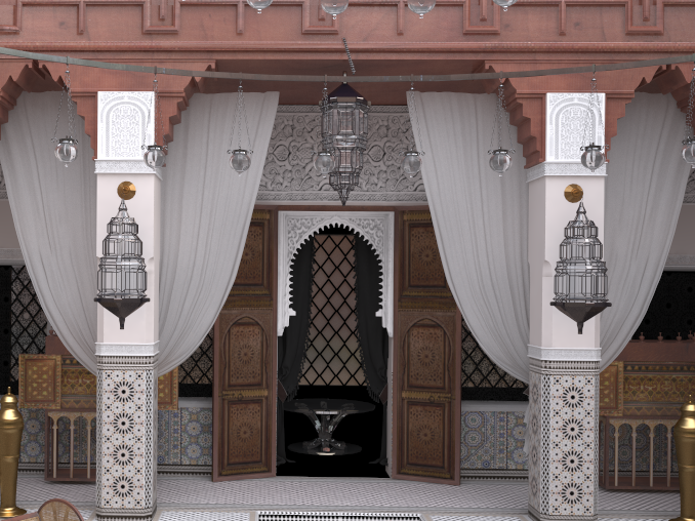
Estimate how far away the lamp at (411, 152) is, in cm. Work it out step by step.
Opposite edges: (413, 82), (406, 176)
True span ≈ 34.3 cm
Span in pixels = √((413 - 406)² + (176 - 82)²) = 94 px
Focal length ≈ 910 px
Depth = focal length × true span / span in pixels = 910 × 34.3 / 94 = 332.1 cm
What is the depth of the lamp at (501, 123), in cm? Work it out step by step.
Opposite edges: (504, 80), (490, 168)
True span ≈ 31.6 cm
Span in pixels = √((504 - 490)² + (168 - 80)²) = 89 px
Depth = focal length × true span / span in pixels = 910 × 31.6 / 89 = 323.1 cm
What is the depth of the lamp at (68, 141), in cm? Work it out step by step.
Opposite edges: (65, 62), (76, 156)
True span ≈ 32.0 cm
Span in pixels = √((76 - 65)² + (156 - 62)²) = 95 px
Depth = focal length × true span / span in pixels = 910 × 32.0 / 95 = 306.5 cm
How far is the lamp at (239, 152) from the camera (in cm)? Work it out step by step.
Opposite edges: (242, 80), (232, 168)
True span ≈ 32.2 cm
Span in pixels = √((242 - 232)² + (168 - 80)²) = 89 px
Depth = focal length × true span / span in pixels = 910 × 32.2 / 89 = 329.2 cm
